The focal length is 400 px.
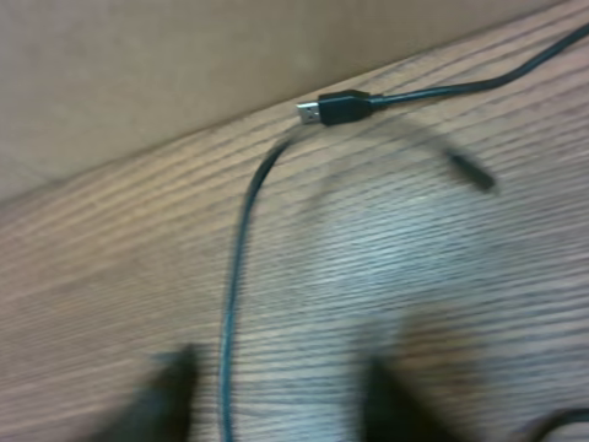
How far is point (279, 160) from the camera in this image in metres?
0.237

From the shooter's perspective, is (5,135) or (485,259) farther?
(5,135)

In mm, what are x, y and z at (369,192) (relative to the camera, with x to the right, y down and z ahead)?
(41, -16, 217)

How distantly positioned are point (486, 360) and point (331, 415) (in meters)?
0.078

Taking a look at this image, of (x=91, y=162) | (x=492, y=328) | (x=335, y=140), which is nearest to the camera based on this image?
(x=492, y=328)

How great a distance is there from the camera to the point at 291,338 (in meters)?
0.211

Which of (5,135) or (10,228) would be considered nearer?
(5,135)

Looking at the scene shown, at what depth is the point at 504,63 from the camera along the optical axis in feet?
0.694

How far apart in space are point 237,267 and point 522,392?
0.497 ft

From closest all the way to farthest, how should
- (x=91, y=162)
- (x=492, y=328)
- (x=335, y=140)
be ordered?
1. (x=492, y=328)
2. (x=335, y=140)
3. (x=91, y=162)

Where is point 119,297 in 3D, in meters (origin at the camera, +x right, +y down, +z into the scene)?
(-0.110, 0.048, 0.248)

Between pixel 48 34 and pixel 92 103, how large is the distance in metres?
0.048

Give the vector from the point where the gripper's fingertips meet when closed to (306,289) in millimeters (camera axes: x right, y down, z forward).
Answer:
(8, 2, 120)

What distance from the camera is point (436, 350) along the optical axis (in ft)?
0.624

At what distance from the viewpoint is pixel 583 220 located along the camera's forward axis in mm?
185

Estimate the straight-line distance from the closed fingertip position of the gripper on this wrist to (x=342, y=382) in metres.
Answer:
0.117

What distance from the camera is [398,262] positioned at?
0.670 ft

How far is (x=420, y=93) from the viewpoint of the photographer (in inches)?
8.67

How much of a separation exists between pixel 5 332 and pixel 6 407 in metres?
0.048

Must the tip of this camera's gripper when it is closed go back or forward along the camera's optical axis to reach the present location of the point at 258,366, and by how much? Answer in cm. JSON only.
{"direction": "forward", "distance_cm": 11.8}

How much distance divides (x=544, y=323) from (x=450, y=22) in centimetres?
15.9

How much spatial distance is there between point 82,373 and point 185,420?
22.2 centimetres

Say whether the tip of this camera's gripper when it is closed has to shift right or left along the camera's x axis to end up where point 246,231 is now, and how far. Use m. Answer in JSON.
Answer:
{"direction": "left", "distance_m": 0.026}

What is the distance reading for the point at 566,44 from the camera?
20.4 cm

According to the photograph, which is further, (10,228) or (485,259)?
(10,228)

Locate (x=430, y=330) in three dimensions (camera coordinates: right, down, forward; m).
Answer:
(0.065, 0.053, 0.193)

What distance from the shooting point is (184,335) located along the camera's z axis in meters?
0.229
